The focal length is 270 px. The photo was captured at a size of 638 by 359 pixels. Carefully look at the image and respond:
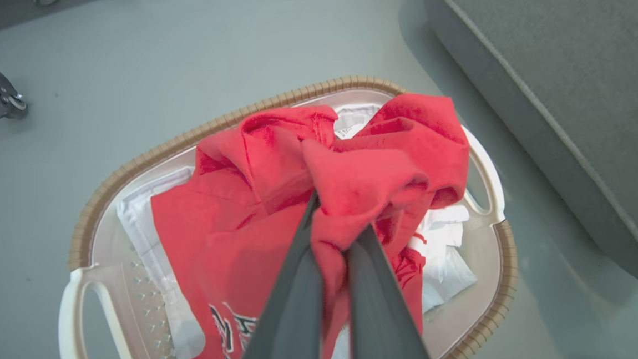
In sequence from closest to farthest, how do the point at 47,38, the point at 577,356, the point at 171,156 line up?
the point at 171,156
the point at 577,356
the point at 47,38

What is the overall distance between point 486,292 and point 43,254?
452 millimetres

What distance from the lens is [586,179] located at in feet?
0.936

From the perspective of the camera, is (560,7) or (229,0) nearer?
(560,7)

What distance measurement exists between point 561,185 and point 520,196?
2.39 inches

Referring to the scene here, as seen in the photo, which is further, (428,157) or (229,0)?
(229,0)

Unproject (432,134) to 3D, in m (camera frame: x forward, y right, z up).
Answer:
(0.177, 0.076, 0.030)

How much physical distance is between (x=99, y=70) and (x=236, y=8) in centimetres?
22.1

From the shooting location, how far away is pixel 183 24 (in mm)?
405

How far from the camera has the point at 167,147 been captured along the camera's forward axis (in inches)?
7.80

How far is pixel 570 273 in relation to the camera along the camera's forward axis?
0.359 m

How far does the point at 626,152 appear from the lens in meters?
0.237

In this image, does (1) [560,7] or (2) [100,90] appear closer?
(1) [560,7]

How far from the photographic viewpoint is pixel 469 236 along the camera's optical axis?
0.769ft

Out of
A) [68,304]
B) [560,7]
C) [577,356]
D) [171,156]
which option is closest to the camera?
[68,304]

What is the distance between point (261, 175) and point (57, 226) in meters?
0.325

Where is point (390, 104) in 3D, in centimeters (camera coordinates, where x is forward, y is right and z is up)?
(22.2, 6.0, 6.3)

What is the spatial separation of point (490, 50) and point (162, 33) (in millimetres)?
454

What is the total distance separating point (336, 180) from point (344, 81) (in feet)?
0.567

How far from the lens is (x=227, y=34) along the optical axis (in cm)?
40.9

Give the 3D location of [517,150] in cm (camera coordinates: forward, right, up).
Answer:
(40.5, 31.2, 4.6)

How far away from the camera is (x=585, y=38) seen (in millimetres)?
226

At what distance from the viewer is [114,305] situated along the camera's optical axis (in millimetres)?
181
